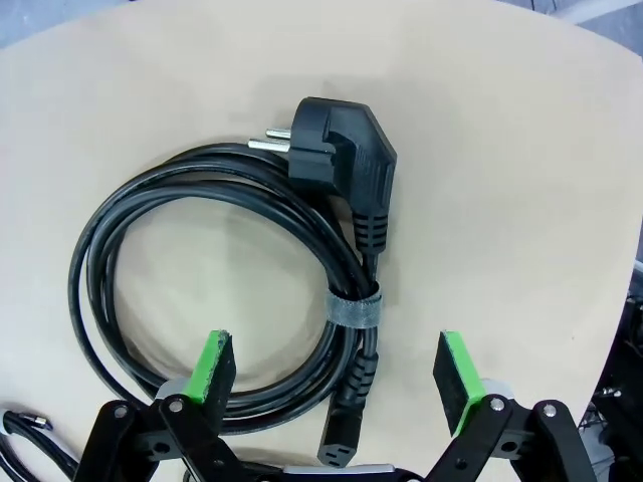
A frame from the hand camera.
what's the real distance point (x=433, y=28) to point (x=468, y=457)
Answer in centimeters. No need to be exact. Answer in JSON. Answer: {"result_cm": 16}
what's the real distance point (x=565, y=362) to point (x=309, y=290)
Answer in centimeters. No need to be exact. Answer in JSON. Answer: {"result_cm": 16}
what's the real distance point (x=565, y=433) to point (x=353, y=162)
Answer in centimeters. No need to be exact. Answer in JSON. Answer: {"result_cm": 11}
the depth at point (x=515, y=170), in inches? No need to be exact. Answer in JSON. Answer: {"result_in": 6}
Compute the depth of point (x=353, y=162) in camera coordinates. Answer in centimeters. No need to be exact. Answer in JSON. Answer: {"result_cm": 13}
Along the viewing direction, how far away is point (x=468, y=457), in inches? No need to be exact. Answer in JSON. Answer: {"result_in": 3}
